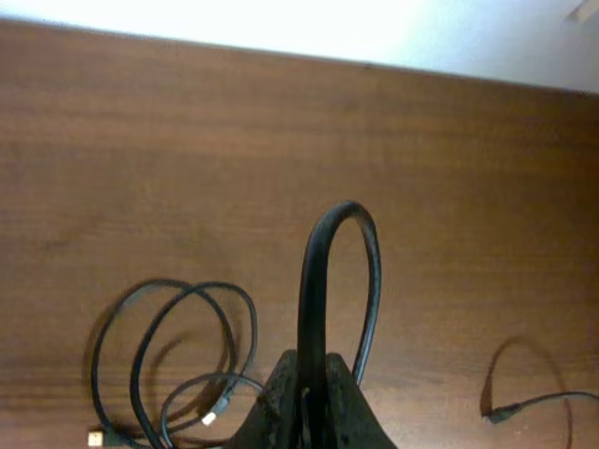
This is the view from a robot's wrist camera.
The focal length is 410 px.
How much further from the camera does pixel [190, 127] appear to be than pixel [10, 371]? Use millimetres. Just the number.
92
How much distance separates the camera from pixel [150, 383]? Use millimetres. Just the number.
409
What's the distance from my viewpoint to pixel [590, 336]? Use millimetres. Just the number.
522
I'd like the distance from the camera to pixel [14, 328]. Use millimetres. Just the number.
398
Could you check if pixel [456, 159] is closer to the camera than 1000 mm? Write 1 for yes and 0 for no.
1
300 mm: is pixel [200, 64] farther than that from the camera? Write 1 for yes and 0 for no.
1
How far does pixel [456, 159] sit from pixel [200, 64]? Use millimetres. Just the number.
356
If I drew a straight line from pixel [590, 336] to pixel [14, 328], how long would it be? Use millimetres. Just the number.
677
